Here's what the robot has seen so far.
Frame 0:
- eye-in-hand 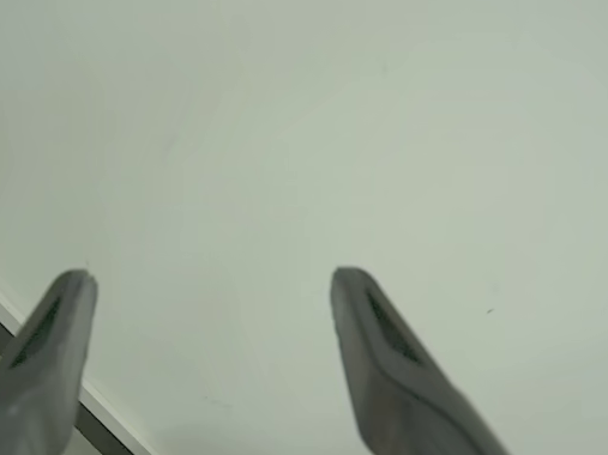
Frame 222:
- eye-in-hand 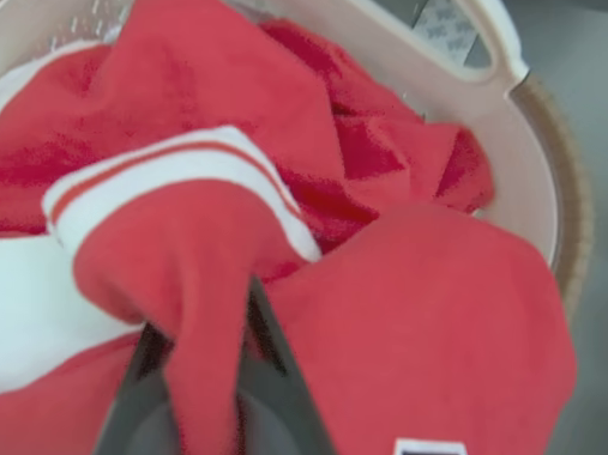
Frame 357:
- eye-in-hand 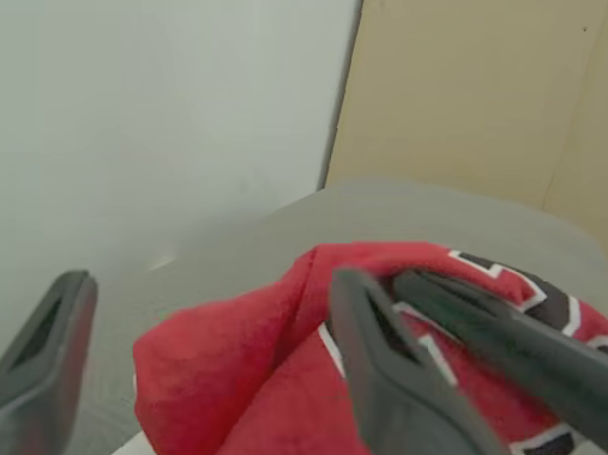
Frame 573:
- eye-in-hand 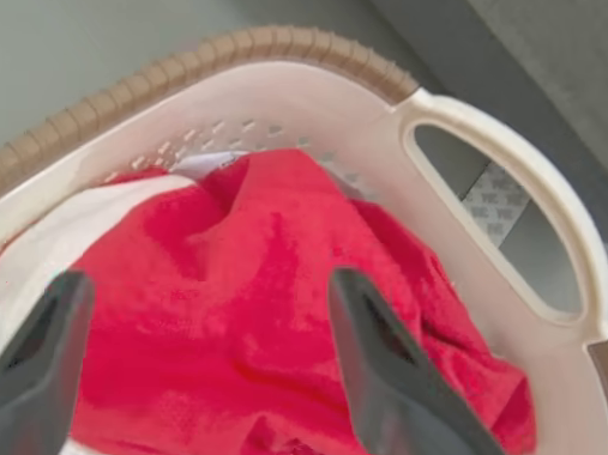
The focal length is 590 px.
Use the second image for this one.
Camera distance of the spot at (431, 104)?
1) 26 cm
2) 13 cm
1) 26 cm
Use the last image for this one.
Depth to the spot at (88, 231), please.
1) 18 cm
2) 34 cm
1) 18 cm
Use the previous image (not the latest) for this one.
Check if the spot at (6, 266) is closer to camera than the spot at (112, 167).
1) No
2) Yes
2) Yes
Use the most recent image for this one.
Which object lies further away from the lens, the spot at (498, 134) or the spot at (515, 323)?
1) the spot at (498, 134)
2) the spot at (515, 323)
2) the spot at (515, 323)
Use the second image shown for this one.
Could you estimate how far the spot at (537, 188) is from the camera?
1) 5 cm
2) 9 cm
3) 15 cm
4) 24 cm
4) 24 cm
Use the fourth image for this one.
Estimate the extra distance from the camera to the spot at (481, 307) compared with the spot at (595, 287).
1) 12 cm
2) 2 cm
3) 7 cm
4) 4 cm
4) 4 cm
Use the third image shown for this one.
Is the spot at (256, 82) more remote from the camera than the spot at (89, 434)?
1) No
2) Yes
2) Yes
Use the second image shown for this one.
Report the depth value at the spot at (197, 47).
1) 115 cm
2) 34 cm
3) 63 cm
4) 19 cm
4) 19 cm
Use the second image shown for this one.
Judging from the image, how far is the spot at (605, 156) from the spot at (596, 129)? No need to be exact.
2 cm.
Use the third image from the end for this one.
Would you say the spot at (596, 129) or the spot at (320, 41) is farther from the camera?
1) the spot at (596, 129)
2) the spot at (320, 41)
1) the spot at (596, 129)
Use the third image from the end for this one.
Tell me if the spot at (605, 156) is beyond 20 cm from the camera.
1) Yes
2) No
1) Yes
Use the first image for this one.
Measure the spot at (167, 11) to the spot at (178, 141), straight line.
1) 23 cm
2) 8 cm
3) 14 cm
3) 14 cm
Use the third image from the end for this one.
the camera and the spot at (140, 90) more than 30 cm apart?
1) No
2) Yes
1) No
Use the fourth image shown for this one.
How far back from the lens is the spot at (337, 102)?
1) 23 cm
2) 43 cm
1) 23 cm
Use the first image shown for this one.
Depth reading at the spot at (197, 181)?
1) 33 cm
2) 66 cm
2) 66 cm
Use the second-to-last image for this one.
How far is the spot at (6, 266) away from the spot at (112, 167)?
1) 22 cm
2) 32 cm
1) 22 cm
